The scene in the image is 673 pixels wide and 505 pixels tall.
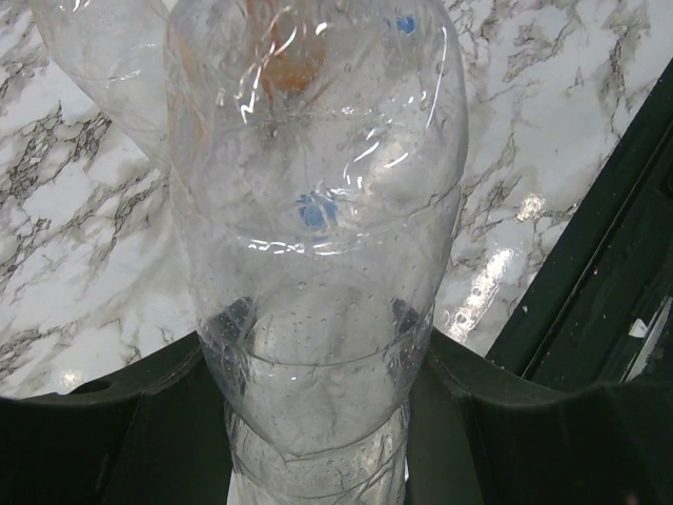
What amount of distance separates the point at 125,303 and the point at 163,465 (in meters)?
0.286

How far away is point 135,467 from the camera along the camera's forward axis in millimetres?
64

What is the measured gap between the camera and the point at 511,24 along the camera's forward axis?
388mm

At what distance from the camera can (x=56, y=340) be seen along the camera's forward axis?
12.46 inches

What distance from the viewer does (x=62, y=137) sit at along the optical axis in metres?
0.352

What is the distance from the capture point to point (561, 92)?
37.4 centimetres

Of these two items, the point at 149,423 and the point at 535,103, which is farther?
the point at 535,103

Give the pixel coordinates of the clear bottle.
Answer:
[315,263]

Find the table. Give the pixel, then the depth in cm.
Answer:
(63, 210), 33.8 cm

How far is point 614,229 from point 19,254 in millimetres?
497

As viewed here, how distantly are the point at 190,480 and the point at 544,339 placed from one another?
0.314 metres

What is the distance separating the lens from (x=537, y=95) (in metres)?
0.373

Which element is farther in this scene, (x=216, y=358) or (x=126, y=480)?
(x=216, y=358)

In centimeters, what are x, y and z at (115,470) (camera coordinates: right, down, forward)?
(-3.4, 3.2, 6.1)

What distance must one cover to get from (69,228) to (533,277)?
1.259ft

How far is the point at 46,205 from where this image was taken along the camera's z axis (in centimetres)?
33.9

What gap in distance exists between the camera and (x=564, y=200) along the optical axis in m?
0.352

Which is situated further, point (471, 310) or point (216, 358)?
point (471, 310)

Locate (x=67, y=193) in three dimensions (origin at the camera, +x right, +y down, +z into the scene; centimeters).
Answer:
(-22.8, -5.4, 34.2)
